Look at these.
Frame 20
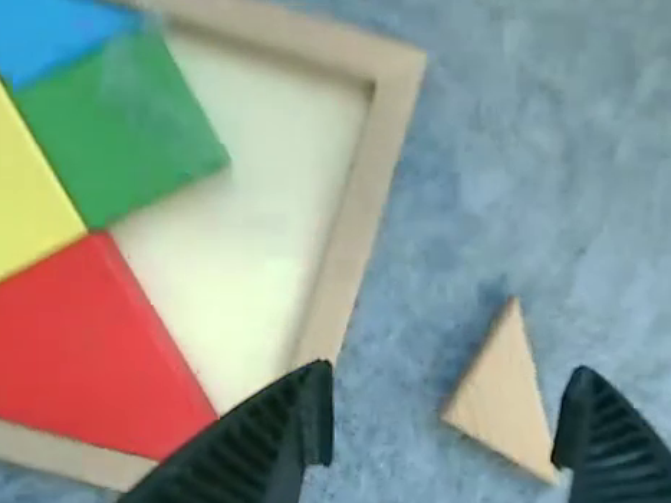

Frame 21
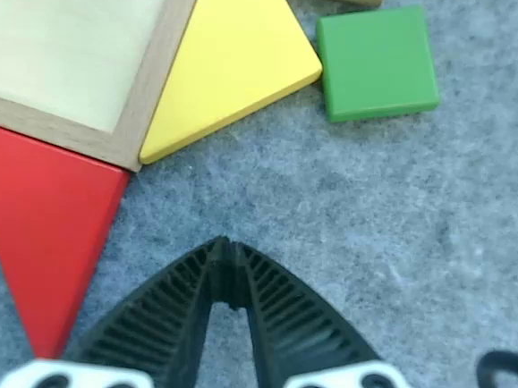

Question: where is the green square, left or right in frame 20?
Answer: left

